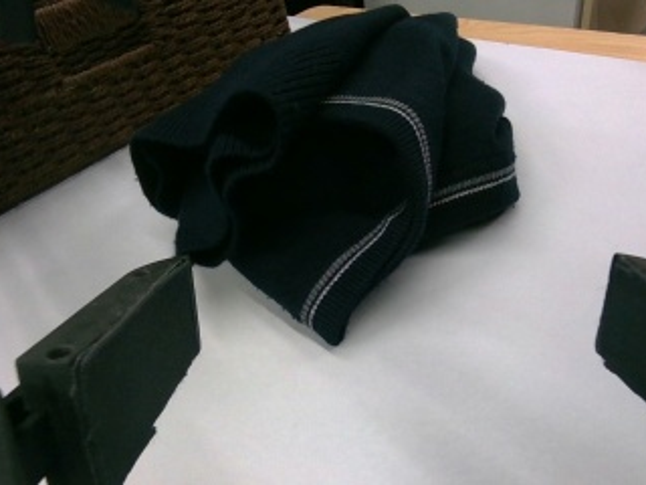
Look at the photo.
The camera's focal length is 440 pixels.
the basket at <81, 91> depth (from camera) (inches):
15.1
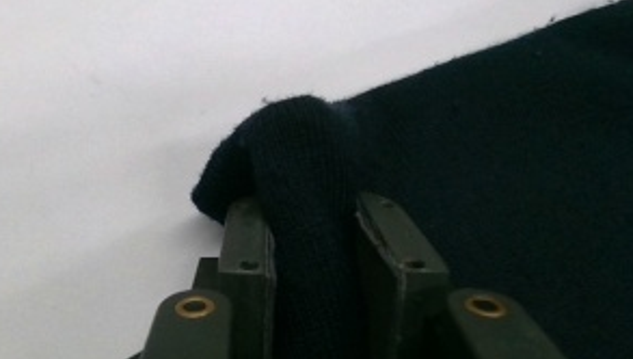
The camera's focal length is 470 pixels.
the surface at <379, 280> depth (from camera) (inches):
3.2
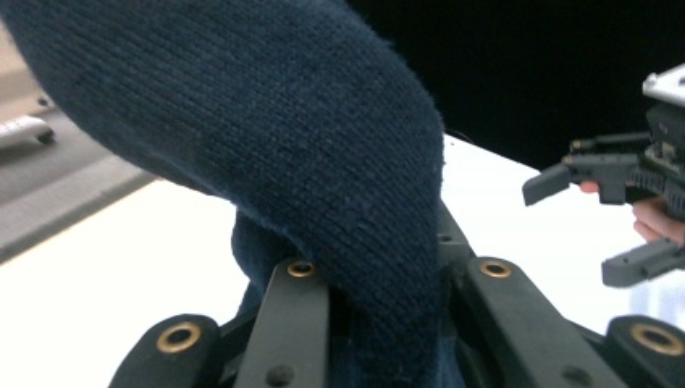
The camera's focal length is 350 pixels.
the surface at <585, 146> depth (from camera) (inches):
11.7
